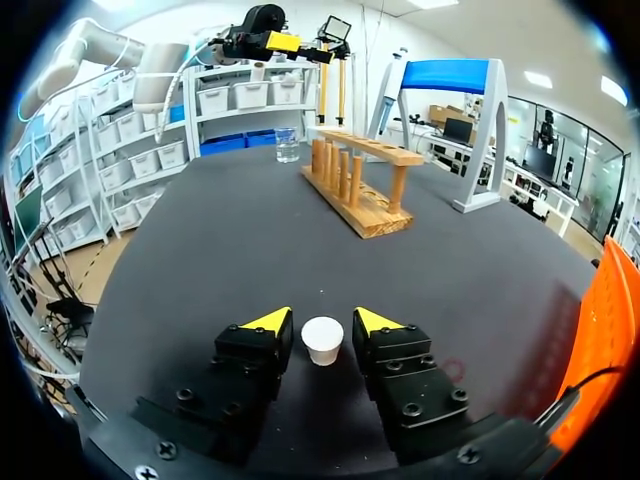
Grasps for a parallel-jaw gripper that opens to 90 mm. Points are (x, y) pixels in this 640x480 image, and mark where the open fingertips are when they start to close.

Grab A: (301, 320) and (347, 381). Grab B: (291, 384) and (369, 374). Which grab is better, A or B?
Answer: A

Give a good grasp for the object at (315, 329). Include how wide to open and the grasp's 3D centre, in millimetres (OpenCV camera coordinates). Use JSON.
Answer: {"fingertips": [[286, 347], [360, 347]], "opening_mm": 43, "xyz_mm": [-1, 66, 110]}

